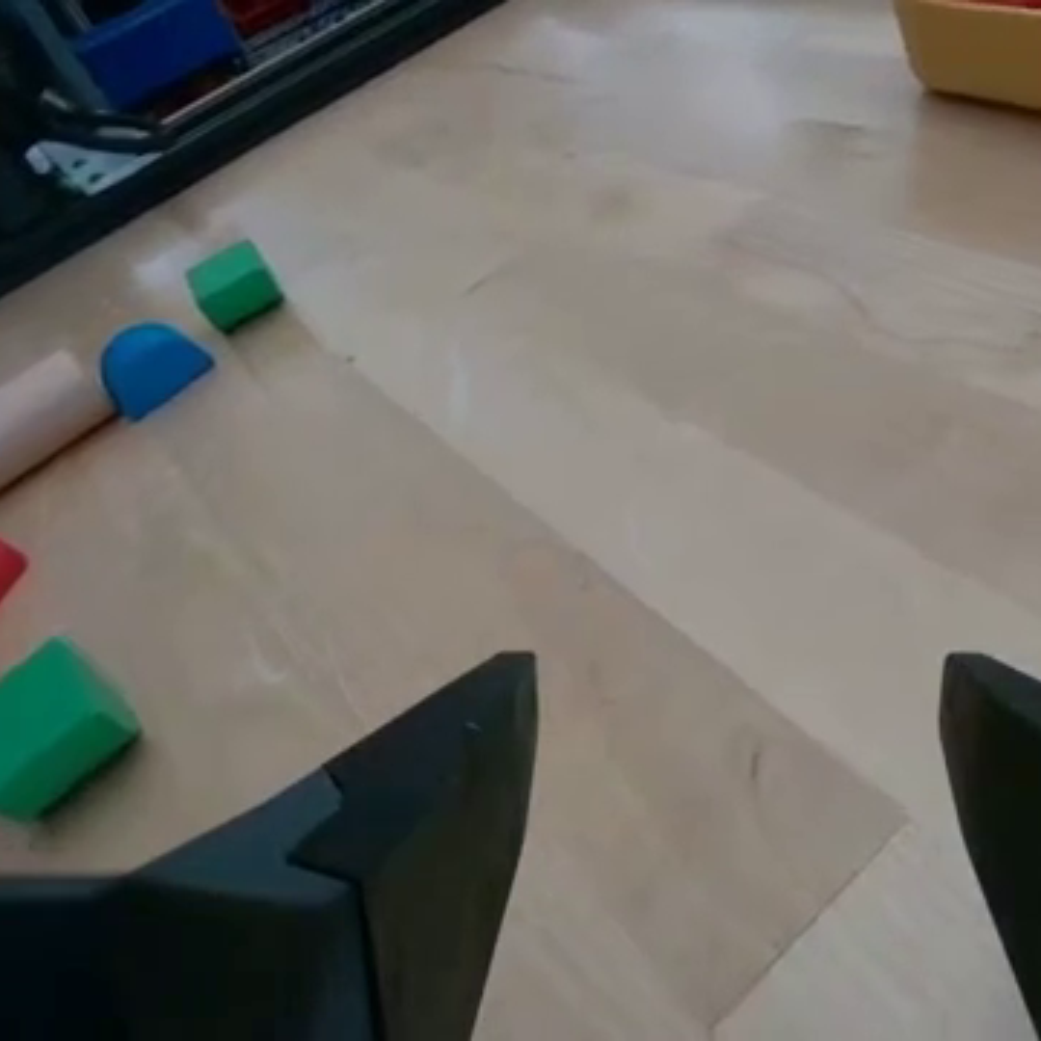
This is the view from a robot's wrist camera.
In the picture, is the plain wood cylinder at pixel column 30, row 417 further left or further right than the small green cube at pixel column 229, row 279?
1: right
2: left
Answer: 2: left
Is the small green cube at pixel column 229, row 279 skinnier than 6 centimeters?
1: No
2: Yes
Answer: 2: Yes
